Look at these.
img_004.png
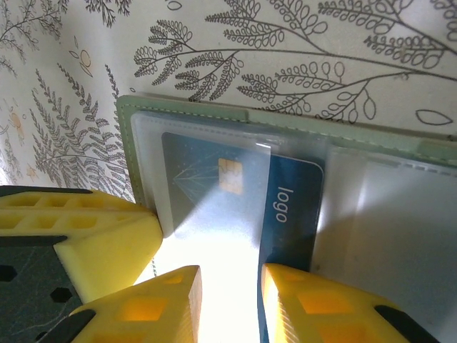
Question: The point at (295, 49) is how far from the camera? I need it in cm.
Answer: 7.0 centimetres

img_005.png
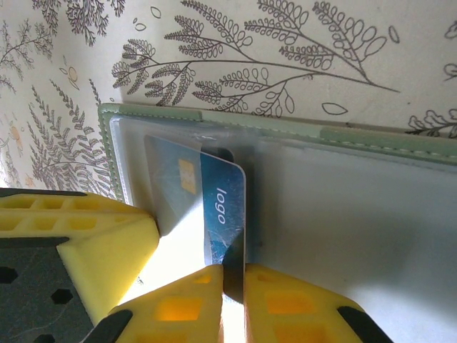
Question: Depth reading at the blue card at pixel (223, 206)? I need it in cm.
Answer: 8.4 centimetres

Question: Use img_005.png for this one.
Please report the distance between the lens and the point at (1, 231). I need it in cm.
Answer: 8.8 centimetres

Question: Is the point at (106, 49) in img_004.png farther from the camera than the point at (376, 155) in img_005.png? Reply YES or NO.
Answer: YES

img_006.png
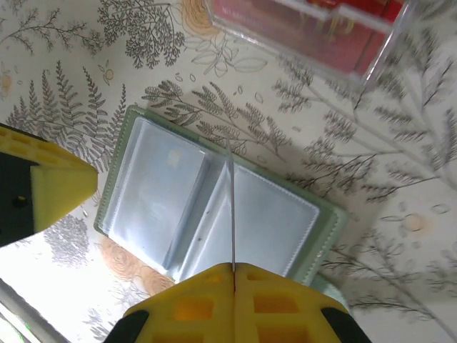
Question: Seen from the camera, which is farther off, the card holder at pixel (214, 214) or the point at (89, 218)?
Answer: the point at (89, 218)

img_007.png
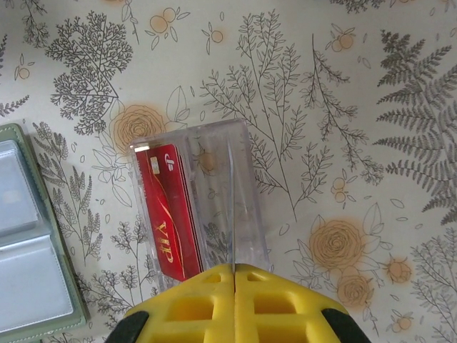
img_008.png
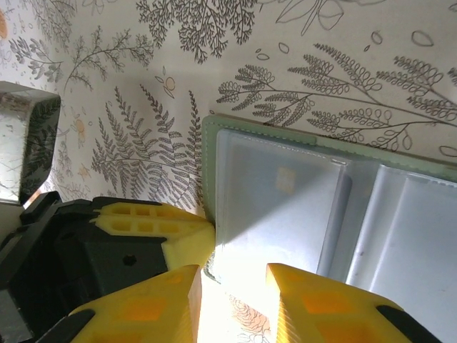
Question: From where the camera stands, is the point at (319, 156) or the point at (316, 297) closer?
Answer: the point at (316, 297)

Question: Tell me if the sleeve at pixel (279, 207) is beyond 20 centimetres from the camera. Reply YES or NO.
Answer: NO

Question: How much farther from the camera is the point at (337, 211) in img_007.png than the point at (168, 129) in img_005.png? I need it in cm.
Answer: 11.7 centimetres

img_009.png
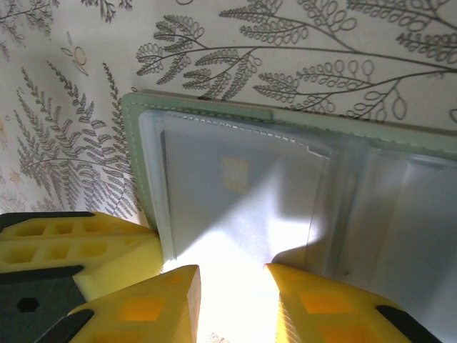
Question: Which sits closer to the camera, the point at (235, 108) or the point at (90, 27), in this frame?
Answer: the point at (235, 108)

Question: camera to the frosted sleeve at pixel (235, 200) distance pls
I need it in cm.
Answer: 9.5 centimetres

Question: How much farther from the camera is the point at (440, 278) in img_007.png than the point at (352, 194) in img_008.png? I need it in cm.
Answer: 11.9 centimetres

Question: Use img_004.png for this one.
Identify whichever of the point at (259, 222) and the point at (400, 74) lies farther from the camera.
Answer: the point at (259, 222)

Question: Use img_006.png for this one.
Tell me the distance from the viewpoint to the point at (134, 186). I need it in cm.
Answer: 19.6 centimetres

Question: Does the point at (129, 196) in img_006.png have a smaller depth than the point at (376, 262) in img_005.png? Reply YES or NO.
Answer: NO

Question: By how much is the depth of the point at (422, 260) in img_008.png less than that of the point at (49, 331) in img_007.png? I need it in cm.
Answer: 11.3 centimetres

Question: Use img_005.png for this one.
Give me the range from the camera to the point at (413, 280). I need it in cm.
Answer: 6.8 centimetres

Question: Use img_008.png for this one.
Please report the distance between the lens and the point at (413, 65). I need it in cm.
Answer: 8.9 centimetres

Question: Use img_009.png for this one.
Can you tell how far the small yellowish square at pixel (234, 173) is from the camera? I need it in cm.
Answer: 9.1 centimetres

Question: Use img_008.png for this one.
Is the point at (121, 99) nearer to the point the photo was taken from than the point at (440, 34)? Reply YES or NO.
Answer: NO

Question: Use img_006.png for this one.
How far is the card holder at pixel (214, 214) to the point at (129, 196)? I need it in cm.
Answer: 6.8 centimetres

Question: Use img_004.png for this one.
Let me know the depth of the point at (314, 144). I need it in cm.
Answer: 6.7 centimetres

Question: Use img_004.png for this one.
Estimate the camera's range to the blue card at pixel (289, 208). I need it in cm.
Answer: 7.6 centimetres

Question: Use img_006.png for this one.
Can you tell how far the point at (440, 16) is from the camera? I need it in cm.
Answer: 13.0 centimetres

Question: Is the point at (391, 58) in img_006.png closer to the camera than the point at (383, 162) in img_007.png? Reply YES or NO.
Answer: YES

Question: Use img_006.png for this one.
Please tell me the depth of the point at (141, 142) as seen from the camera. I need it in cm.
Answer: 18.9 centimetres

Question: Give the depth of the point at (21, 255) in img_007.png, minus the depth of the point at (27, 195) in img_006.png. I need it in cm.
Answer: 7.3 centimetres

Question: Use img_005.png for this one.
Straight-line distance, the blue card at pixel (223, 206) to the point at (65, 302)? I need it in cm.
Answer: 6.2 centimetres

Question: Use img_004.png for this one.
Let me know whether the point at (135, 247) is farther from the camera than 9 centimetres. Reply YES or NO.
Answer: YES

